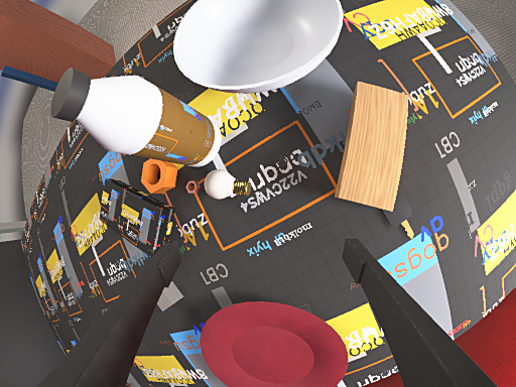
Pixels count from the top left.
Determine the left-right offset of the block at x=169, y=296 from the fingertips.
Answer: 107mm to the left
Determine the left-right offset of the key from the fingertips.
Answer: 130mm to the right
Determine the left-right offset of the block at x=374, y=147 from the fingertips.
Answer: 89mm to the right
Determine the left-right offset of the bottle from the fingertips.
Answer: 77mm to the left
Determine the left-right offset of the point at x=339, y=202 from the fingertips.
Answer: 73mm to the right
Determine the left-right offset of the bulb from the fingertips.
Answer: 32mm to the left
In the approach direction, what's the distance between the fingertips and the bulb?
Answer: 84mm
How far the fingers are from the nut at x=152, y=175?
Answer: 184mm
